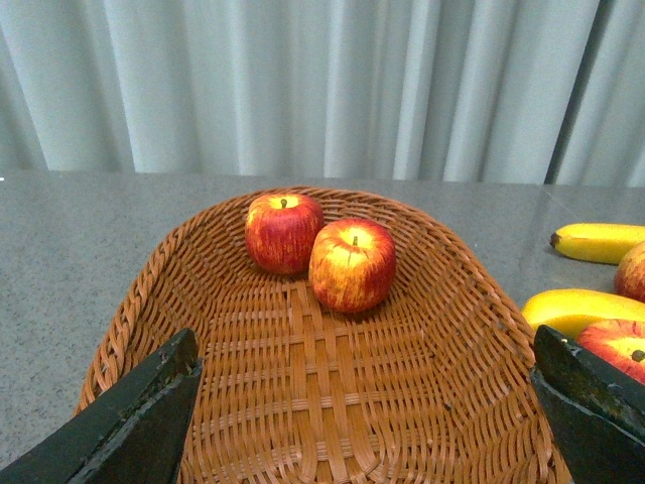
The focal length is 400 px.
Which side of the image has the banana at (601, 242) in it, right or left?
right
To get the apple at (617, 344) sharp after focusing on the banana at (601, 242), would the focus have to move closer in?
yes
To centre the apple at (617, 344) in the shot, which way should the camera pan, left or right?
right
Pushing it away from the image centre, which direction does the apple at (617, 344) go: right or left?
right
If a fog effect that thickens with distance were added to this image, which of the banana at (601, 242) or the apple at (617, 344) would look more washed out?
the banana
